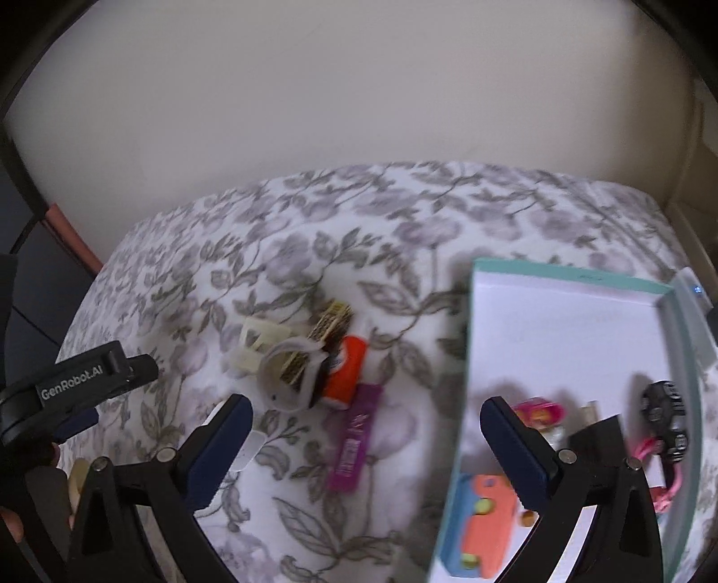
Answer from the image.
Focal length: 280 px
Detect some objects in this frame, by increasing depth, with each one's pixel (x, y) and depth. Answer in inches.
- pink wrapped candy: [539, 413]; 5.0 in
- purple packet: [344, 476]; 6.2 in
- orange cylindrical container: [339, 392]; 7.0 in

